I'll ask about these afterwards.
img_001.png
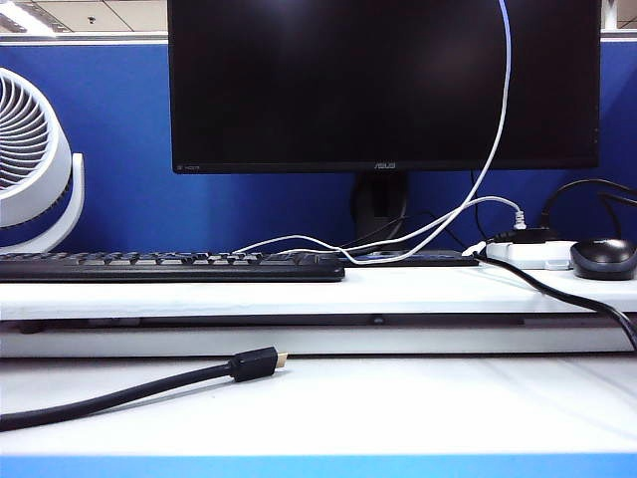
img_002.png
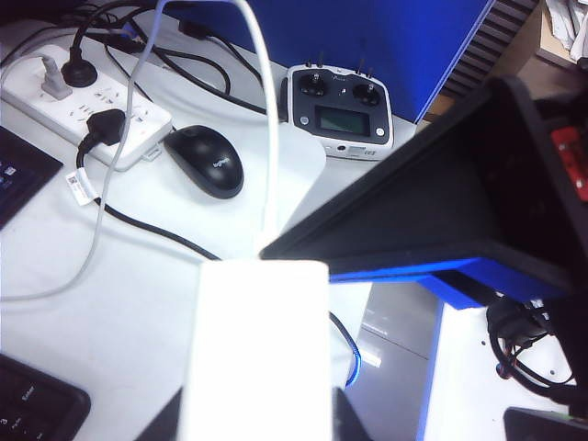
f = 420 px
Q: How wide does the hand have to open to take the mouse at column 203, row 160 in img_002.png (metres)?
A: approximately 0.061 meters
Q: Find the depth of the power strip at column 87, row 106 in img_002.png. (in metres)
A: approximately 0.473 meters
